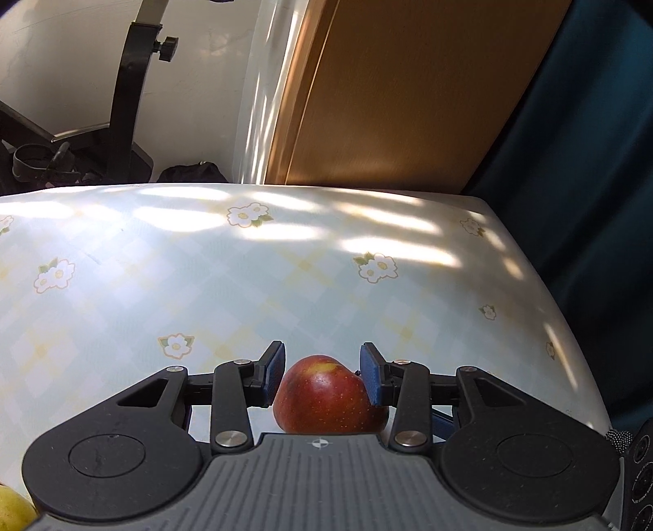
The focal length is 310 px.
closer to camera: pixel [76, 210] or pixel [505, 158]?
pixel [76, 210]
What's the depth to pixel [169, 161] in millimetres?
approx. 871 millimetres
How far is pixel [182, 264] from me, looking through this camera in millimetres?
approx. 237 millimetres
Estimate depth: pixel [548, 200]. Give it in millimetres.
approx. 388 millimetres
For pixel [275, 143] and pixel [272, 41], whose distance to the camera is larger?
pixel [272, 41]
